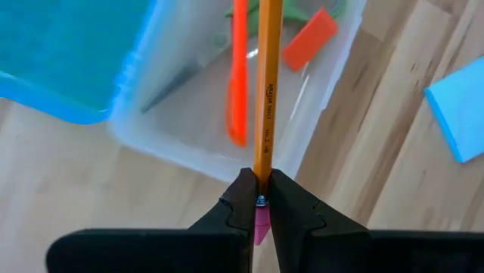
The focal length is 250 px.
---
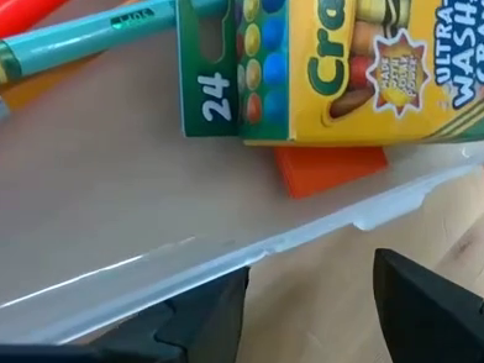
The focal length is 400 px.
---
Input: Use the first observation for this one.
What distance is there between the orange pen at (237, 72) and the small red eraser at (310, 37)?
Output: 6.3 centimeters
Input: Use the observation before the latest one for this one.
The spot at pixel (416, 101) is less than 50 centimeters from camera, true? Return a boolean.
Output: True
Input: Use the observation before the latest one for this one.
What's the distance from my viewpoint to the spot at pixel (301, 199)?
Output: 7.6 centimeters
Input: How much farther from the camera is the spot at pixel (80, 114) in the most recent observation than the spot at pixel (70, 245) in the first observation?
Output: 7.9 centimeters
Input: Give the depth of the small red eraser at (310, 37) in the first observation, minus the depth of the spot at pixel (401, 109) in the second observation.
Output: 9.0 centimeters
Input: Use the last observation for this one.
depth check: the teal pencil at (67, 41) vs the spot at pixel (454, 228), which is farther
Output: The spot at pixel (454, 228)
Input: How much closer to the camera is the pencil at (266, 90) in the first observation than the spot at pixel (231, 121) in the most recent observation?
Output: 2.5 centimeters
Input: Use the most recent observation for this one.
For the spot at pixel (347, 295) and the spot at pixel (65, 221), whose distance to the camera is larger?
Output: The spot at pixel (347, 295)
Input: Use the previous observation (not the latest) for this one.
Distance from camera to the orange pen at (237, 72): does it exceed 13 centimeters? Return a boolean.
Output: True
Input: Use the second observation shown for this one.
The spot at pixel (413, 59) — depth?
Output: 10.0 centimeters
